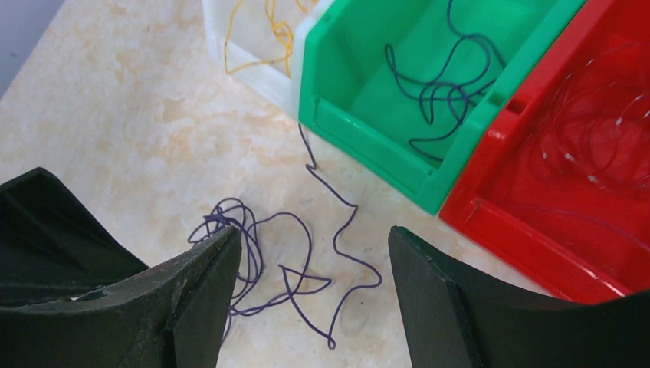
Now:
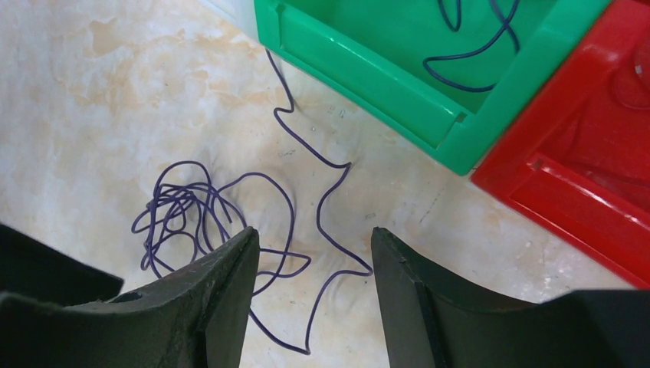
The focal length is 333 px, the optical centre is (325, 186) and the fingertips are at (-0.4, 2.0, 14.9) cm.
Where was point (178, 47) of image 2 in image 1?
[231, 121]
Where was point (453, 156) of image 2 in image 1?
[427, 199]
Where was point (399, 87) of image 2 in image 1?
[393, 153]
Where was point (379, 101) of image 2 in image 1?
[378, 162]
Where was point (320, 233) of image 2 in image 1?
[333, 261]
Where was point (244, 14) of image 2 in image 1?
[291, 101]
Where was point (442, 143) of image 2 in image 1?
[420, 190]
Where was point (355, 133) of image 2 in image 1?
[360, 187]
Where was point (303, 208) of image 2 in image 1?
[318, 241]
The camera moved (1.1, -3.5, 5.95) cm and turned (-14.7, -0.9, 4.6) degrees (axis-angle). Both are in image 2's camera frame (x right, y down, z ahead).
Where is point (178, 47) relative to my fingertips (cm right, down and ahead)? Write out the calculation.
In image 1: (231, 121)
Lens distortion: small
Without the rotation = (231, 121) rotated by (14.7, 0.9, -4.6) degrees = (220, 35)
Disparity in x = 220 − 178 = 42 px
Pixels from centre = 220 − 325 = -105 px
Depth = (focal length × move right − pixels from centre × move ahead) ÷ disparity = (333 × 1.1 − (-105) × 5.95) ÷ 42 = (366.3 − (-624.75)) ÷ 42 = 991.05 ÷ 42 = 23.6 cm
Right of the camera = (x − centre x) × depth ÷ focal length = (178 − 325) × 23.6 ÷ 333 = -10.4 cm
Down from the camera = (y − centre y) × depth ÷ focal length = (47 − 186) × 23.6 ÷ 333 = -9.9 cm
From the fingertips = (right, down, depth) − fingertips = (-10.4, -9.9, 23.6) − (-0.4, 2.0, 14.9) = (-10.0, -11.9, 8.7) cm
Would closing now pinch that exact spot? no
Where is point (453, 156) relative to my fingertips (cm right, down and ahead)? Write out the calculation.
In image 1: (427, 199)
Lens distortion: small
Without the rotation = (427, 199) rotated by (14.7, 0.9, -4.6) degrees = (433, 103)
Disparity in y = 103 − 156 = -53 px
Pixels from centre = 103 − 186 = -83 px
Depth = (focal length × move down − pixels from centre × move ahead) ÷ disparity = (333 × (-3.5) − (-83) × 5.95) ÷ (-53) = (-1165.5 − (-493.85)) ÷ (-53) = -671.65 ÷ (-53) = 12.7 cm
Right of the camera = (x − centre x) × depth ÷ focal length = (453 − 325) × 12.7 ÷ 333 = 4.9 cm
Down from the camera = (y − centre y) × depth ÷ focal length = (156 − 186) × 12.7 ÷ 333 = -1.1 cm
From the fingertips = (right, down, depth) − fingertips = (4.9, -1.1, 12.7) − (-0.4, 2.0, 14.9) = (5.3, -3.1, -2.2) cm
Would closing now pinch that exact spot? no
